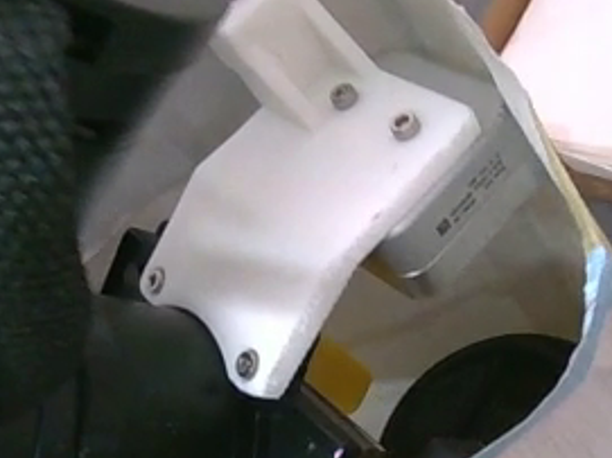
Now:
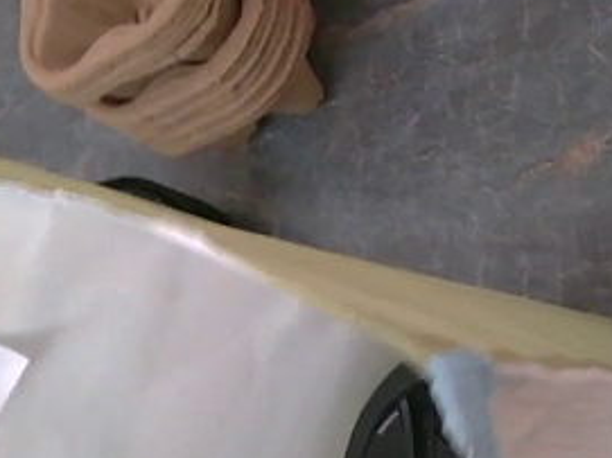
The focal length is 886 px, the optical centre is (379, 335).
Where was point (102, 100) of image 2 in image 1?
hidden
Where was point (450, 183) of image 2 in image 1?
out of view
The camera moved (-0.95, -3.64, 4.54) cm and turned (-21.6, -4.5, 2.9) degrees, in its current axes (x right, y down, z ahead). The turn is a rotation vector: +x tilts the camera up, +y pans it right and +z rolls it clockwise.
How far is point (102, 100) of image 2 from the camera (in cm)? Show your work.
In image 1: hidden, so can't triangulate
Depth ≈ 36.8 cm
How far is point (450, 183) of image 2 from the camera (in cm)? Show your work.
In image 1: out of view, so can't triangulate
Depth ≈ 38.5 cm
